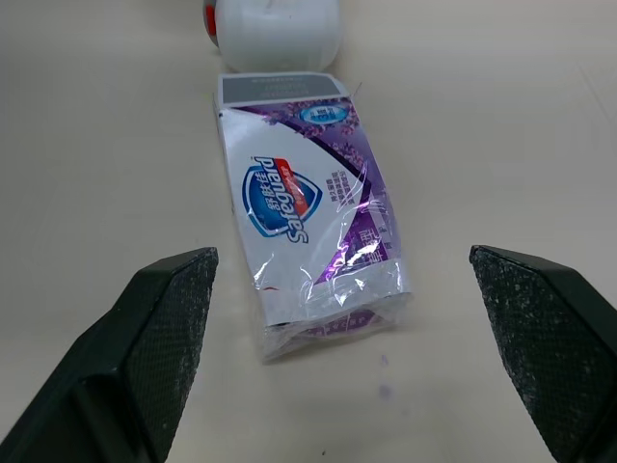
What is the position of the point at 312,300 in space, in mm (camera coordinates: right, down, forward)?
(0, 24, 128)

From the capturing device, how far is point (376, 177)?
0.158 meters

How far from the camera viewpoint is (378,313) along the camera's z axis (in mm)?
141

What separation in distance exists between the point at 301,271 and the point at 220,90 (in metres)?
0.100

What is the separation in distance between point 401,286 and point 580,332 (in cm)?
7.4

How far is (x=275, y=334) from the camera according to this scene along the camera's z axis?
127mm

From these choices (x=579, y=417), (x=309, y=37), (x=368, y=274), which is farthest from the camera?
(x=309, y=37)

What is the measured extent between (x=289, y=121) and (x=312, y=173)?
0.100 feet

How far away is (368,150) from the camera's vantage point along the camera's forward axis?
0.165 m

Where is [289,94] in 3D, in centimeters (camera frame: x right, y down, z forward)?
(-1.1, -6.4, 17.8)

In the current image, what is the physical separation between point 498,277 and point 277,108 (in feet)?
0.396

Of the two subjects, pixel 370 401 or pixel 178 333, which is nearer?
pixel 178 333

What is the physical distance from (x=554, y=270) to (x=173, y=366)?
0.078 m

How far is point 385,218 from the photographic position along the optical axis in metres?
0.148

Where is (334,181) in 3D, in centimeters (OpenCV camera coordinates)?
(0.9, -2.0, 15.2)

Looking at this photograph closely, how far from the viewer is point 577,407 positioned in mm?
64

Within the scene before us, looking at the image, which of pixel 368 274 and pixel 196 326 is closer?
pixel 196 326

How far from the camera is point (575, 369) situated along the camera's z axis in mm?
65

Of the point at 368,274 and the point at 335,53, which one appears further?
the point at 335,53

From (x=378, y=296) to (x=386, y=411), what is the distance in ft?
0.145

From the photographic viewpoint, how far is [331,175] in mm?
154

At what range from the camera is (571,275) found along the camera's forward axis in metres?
0.073

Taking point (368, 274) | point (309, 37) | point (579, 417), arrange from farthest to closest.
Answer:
point (309, 37) → point (368, 274) → point (579, 417)
